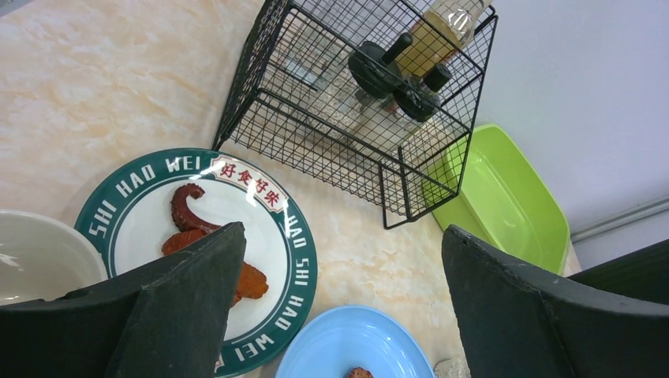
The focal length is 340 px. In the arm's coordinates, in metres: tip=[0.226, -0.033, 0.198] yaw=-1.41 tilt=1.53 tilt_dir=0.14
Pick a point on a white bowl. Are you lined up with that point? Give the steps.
White bowl: pixel (52, 264)
Where the gripper would land if lowered vertically: (200, 330)
Gap right in the image: about -0.104 m
Gap up in the image: about 0.008 m
Image right, in the arm's axes = (cos(yaw), sin(yaw)) = (cos(-1.41), sin(-1.41)) = (0.160, -0.987)
Image up, in the arm's axes = (-sin(yaw), cos(yaw)) = (0.987, 0.160)
Move = gap right * image right + gap up * image up = -0.104 * (0.160, -0.987) + 0.008 * (0.987, 0.160) = (-0.009, 0.104) m
Target = tip + move = (0.226, -0.033) + (-0.009, 0.104) = (0.217, 0.071) m
Length of the move = sqrt((-0.009)^2 + 0.104^2) = 0.104 m
Lined up (within 0.02 m)? 0.104 >= 0.02, so no
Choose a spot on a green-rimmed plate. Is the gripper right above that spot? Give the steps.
Green-rimmed plate: pixel (124, 222)
Where the gripper would land if lowered vertically: (200, 330)
Gap right in the image: about -0.080 m
Gap up in the image: about 0.065 m
Image right, in the arm's axes = (cos(yaw), sin(yaw)) = (cos(-1.41), sin(-1.41)) = (0.160, -0.987)
Image up, in the arm's axes = (-sin(yaw), cos(yaw)) = (0.987, 0.160)
Move = gap right * image right + gap up * image up = -0.080 * (0.160, -0.987) + 0.065 * (0.987, 0.160) = (0.051, 0.089) m
Target = tip + move = (0.226, -0.033) + (0.051, 0.089) = (0.277, 0.056) m
Length of the move = sqrt(0.051^2 + 0.089^2) = 0.103 m
Lined up (within 0.02 m)? 0.103 >= 0.02, so no
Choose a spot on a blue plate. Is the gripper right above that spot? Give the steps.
Blue plate: pixel (352, 338)
Where the gripper would land if lowered vertically: (200, 330)
Gap right in the image: about 0.145 m
Gap up in the image: about 0.014 m, ignoring height (the point only appears below the landing spot because of the viewpoint)
Image right, in the arm's axes = (cos(yaw), sin(yaw)) = (cos(-1.41), sin(-1.41)) = (0.160, -0.987)
Image up, in the arm's axes = (-sin(yaw), cos(yaw)) = (0.987, 0.160)
Move = gap right * image right + gap up * image up = 0.145 * (0.160, -0.987) + 0.014 * (0.987, 0.160) = (0.037, -0.141) m
Target = tip + move = (0.226, -0.033) + (0.037, -0.141) = (0.263, -0.174) m
Length of the move = sqrt(0.037^2 + (-0.141)^2) = 0.146 m
Lined up (within 0.02 m)? 0.146 >= 0.02, so no
